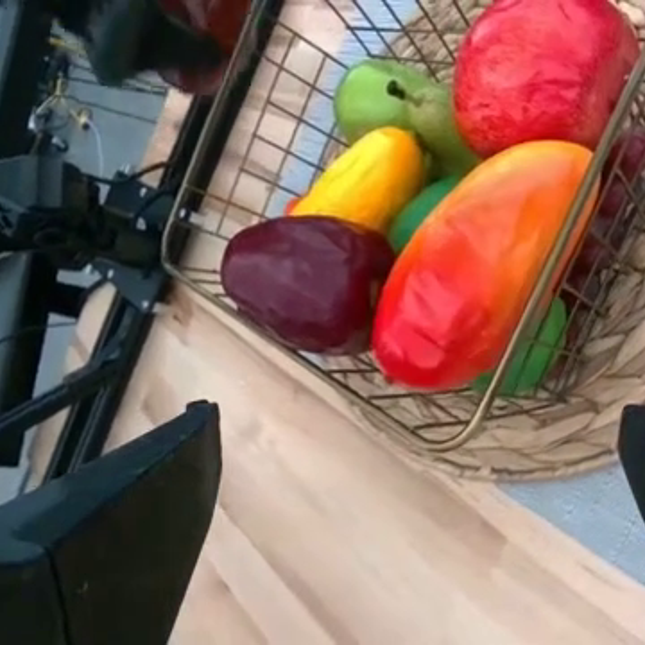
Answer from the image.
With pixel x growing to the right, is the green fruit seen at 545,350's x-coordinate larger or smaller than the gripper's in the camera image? Larger.
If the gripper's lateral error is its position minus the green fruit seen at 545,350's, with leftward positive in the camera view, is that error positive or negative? Positive.
